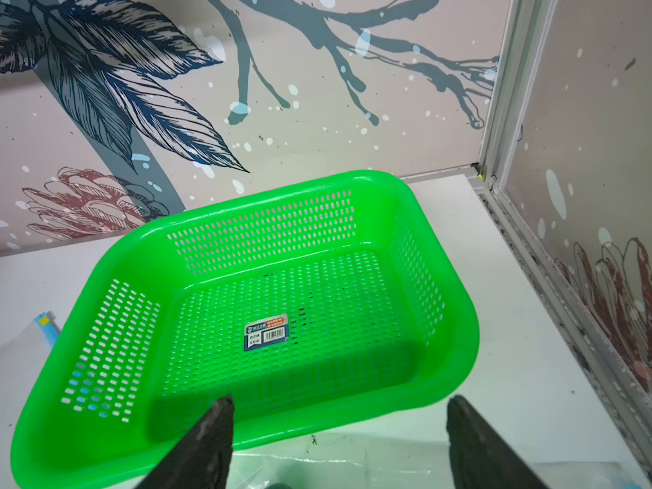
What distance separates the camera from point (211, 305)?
0.397m

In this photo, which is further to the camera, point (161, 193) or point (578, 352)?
point (161, 193)

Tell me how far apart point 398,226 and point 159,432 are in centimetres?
33.0

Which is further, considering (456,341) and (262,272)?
(262,272)

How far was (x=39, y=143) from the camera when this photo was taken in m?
0.482

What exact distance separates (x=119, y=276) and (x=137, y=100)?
25.3 centimetres

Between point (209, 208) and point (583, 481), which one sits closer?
point (583, 481)

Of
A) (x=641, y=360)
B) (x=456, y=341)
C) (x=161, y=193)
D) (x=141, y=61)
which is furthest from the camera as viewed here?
(x=161, y=193)

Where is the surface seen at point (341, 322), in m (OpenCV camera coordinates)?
(0.019, 0.086, 0.341)

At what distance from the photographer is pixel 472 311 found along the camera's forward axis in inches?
8.80

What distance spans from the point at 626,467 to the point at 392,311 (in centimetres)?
22.1

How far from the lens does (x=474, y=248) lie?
379 millimetres

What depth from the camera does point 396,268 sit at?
1.175ft

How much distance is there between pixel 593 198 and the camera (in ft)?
0.986

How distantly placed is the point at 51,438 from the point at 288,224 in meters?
0.283

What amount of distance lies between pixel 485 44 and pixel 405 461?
48.7 cm

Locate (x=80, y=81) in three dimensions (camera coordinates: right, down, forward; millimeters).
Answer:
(-344, -214, 426)

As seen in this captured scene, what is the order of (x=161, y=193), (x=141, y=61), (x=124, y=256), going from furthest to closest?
(x=161, y=193), (x=141, y=61), (x=124, y=256)

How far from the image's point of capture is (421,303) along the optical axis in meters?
0.292

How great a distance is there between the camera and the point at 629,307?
10.90 inches

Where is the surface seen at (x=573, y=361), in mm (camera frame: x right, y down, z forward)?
(245, 108, 272)

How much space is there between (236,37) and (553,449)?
0.546m

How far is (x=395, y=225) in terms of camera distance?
346 mm
